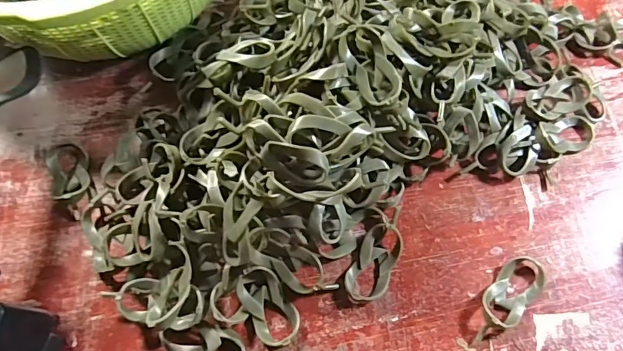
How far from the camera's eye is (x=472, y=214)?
0.811 ft

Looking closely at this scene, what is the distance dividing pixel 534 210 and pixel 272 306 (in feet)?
0.521

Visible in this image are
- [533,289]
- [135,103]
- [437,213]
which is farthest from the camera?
[135,103]

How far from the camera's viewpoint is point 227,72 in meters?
0.261

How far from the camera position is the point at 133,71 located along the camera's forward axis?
324 mm

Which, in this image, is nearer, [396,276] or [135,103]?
[396,276]

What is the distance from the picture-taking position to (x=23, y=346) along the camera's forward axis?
0.728 feet

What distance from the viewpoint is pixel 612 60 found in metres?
0.279

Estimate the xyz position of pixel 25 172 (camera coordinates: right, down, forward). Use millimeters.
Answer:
(-174, -1, 297)

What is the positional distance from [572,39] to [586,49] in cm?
1.1

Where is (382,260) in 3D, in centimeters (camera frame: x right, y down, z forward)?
(4.0, 4.8, 24.1)

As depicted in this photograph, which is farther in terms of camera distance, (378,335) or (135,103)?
(135,103)

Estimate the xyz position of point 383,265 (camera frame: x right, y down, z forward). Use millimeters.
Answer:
(41, 50, 238)

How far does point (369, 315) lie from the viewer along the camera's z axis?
23.1cm

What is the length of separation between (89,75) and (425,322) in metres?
0.275

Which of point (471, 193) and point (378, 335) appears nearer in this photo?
point (378, 335)

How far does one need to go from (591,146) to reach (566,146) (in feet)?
0.075

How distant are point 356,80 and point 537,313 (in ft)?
0.515

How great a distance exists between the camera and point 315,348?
0.227 metres

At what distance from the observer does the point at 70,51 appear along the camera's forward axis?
0.947 feet

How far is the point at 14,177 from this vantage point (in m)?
0.296

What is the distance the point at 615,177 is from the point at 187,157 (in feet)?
0.827

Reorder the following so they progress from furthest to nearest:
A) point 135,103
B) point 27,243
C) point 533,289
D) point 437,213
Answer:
point 135,103
point 27,243
point 437,213
point 533,289
